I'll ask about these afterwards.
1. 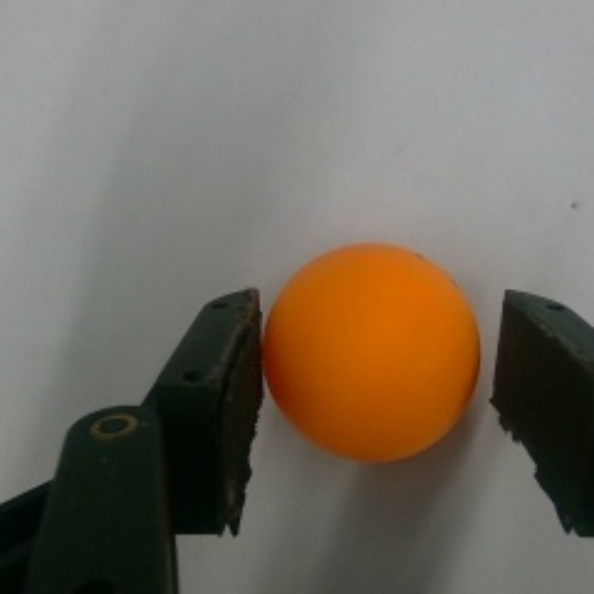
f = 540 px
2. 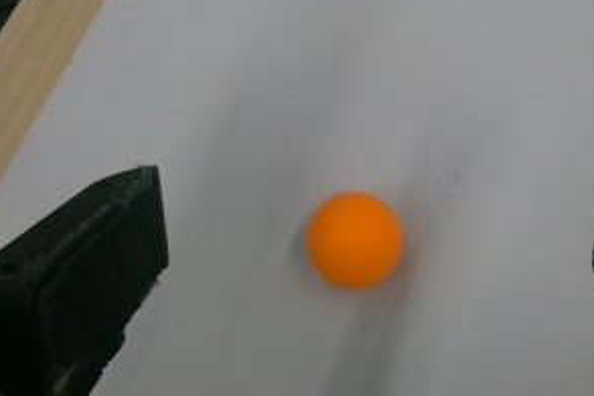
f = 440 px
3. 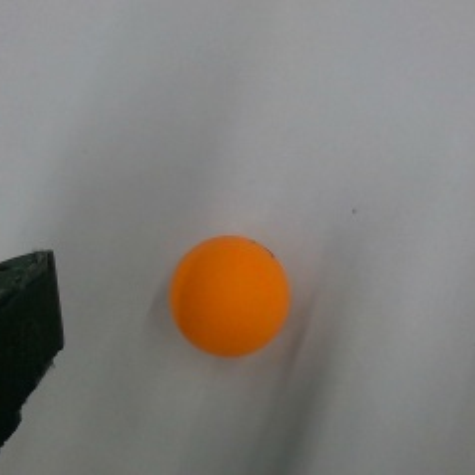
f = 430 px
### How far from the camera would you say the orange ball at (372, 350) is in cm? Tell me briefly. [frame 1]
About 8.1 centimeters.

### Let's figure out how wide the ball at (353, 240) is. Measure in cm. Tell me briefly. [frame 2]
I'd put it at 4.0 centimeters.

